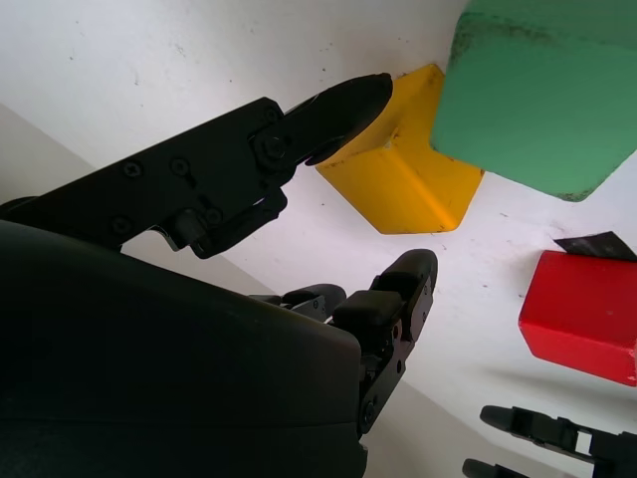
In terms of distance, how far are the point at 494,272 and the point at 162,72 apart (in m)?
0.264

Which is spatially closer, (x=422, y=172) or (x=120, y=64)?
(x=422, y=172)

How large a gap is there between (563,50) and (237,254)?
0.580m

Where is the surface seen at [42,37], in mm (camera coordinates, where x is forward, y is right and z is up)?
(317, -233, 166)

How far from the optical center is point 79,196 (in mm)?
69

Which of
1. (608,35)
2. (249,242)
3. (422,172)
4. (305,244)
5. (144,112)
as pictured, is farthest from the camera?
(249,242)

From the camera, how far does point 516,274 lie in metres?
0.254

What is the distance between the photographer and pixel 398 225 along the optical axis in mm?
175

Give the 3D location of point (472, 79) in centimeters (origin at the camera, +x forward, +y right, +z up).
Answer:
(9.4, 3.5, 3.9)

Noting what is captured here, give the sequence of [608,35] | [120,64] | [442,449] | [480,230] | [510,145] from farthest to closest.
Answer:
[442,449]
[120,64]
[480,230]
[510,145]
[608,35]

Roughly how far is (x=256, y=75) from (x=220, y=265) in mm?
555

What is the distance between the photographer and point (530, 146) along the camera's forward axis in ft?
0.336

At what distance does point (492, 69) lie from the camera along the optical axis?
89 millimetres

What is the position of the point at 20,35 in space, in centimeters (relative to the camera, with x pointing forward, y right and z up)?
(33.9, -26.7, 17.8)

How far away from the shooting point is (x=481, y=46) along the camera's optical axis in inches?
3.39

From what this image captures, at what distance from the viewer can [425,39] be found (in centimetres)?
14.7

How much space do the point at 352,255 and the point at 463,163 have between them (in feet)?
0.738

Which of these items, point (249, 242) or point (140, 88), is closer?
point (140, 88)

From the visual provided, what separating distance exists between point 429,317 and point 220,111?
28.9 cm

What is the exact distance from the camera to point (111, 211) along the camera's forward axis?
72mm

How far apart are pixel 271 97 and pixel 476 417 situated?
0.796 m

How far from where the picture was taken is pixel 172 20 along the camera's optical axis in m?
0.214
